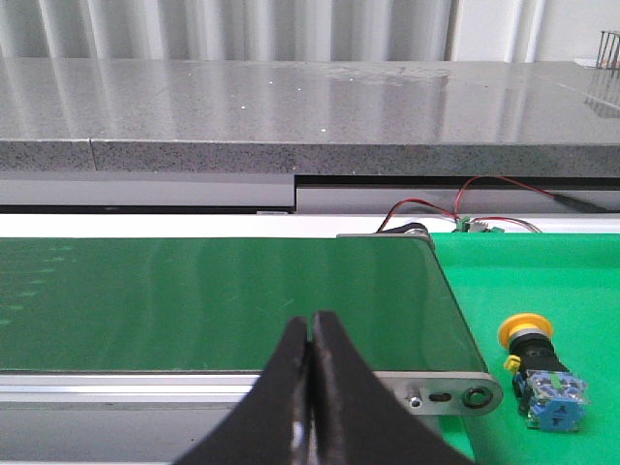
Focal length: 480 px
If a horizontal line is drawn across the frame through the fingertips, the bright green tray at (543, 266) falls above it.
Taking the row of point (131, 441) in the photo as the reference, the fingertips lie above it.
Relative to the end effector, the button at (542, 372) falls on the right.
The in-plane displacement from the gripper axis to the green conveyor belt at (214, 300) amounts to 6.5 centimeters left and 8.9 centimeters down.
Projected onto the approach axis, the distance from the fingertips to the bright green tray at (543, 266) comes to 32.8 centimeters.
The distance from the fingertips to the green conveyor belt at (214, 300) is 21.0 centimeters.
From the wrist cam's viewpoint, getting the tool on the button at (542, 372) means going down.
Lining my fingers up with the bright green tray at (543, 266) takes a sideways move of 22.6 centimeters right.
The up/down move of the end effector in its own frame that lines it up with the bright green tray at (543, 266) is 13.5 centimeters down.
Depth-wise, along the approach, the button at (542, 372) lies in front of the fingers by 15.8 centimeters.
